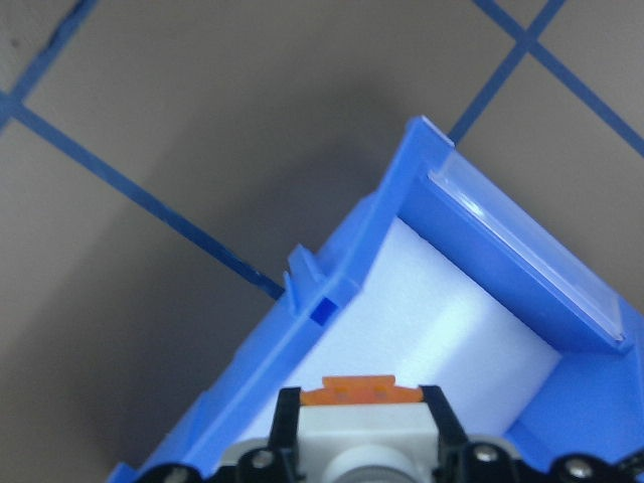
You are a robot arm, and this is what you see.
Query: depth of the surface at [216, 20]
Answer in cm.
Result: Somewhere near 29.2 centimeters.
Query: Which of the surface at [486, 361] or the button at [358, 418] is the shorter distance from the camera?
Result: That's the button at [358, 418].
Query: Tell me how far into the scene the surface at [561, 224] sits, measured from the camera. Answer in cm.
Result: 33.9 centimeters from the camera.
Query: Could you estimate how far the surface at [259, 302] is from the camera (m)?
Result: The camera is 0.318 meters from the surface at [259, 302].
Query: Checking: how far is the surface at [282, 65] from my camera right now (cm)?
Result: It's roughly 30.1 centimeters from the lens.
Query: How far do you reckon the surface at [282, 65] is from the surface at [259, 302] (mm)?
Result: I'd say 157 millimeters.
